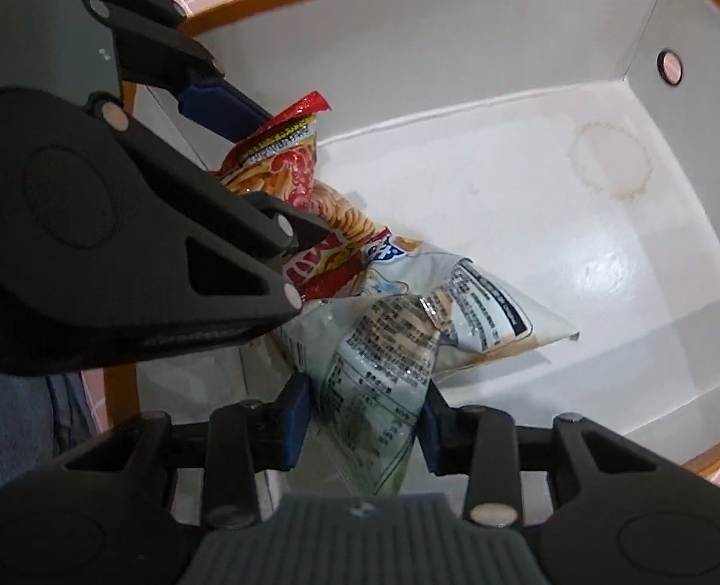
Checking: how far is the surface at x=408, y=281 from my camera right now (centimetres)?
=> 13.7 centimetres
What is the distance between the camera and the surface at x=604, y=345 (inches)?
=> 7.8 inches
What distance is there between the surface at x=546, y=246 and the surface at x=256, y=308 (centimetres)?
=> 17.1 centimetres
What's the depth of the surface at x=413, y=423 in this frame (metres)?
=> 0.111 metres
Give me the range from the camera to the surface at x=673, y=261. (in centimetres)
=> 20.3 centimetres
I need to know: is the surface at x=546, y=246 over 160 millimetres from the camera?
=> yes
